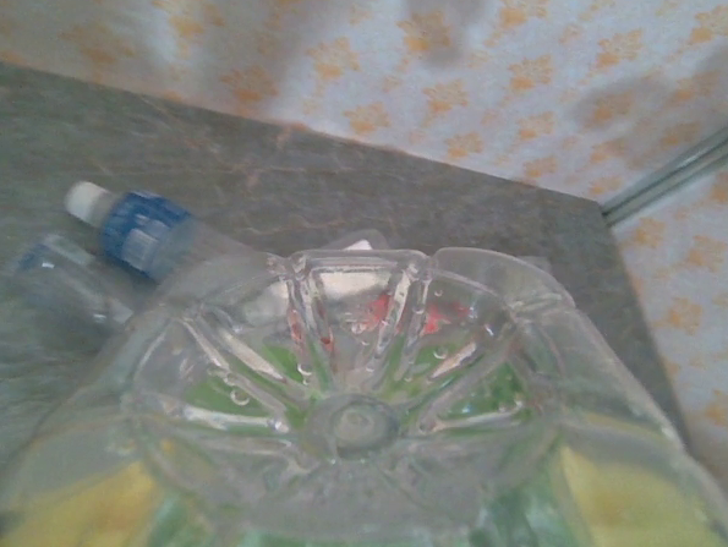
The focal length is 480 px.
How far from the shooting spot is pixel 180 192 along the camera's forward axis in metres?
0.454

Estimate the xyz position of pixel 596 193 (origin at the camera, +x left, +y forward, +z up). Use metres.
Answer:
(-0.380, 0.792, 0.130)

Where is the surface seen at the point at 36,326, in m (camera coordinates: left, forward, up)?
(0.244, 0.350, -0.039)

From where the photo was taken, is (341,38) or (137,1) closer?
(137,1)

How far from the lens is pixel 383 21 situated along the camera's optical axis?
45.9cm

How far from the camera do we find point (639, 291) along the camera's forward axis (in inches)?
30.92

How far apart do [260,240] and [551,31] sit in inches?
14.39

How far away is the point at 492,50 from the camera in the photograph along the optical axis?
1.666 feet

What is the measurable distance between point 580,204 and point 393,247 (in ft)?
1.319

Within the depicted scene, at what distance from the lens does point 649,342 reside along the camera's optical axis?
0.704 meters

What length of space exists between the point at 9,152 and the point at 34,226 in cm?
7.4

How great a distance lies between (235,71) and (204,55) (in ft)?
0.110

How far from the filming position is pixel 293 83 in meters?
0.512

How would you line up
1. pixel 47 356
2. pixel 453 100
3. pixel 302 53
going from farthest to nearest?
1. pixel 453 100
2. pixel 302 53
3. pixel 47 356

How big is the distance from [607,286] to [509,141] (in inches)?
10.53

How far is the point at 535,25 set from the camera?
485 mm

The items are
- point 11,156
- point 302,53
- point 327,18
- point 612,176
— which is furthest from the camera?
point 612,176

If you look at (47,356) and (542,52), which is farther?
(542,52)

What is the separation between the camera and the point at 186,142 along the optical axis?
482mm

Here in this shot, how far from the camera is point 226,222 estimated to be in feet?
1.522

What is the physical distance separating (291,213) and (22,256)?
0.240 m

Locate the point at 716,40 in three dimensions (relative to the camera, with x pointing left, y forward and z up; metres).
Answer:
(-0.387, 0.534, 0.255)

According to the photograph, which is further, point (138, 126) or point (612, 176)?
point (612, 176)
